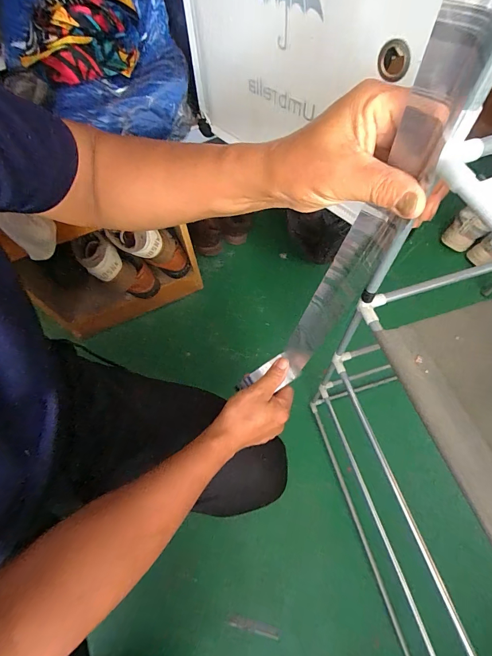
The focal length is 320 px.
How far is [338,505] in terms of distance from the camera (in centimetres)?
72.6

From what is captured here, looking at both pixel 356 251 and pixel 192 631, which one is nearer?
pixel 356 251

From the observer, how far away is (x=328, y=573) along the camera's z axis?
66.8cm

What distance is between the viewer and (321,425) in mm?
788

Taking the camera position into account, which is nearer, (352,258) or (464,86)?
(464,86)

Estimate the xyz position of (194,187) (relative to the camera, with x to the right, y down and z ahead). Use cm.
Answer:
(-4.8, -12.9, 29.8)

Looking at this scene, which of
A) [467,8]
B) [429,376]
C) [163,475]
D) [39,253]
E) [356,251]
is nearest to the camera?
[467,8]

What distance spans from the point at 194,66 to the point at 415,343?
1.518ft

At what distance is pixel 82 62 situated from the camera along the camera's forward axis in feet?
1.471

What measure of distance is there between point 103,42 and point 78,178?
0.295 metres

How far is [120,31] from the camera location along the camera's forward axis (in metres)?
0.485

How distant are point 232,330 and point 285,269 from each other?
265mm

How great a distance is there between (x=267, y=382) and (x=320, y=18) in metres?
0.383

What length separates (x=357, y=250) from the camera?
0.271 meters

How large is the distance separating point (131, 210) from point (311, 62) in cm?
23.9

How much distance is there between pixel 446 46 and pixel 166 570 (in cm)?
87.5

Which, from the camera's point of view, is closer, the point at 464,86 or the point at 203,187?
the point at 464,86

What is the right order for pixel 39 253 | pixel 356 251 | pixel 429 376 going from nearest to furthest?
pixel 356 251 < pixel 429 376 < pixel 39 253

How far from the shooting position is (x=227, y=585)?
0.663m

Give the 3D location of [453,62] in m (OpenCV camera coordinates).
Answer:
(0.100, -0.127, 0.155)

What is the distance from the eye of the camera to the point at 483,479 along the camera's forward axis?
0.255 metres

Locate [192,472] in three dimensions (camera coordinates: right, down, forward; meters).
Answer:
(-0.057, 0.156, 0.350)

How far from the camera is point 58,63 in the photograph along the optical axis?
0.440 meters
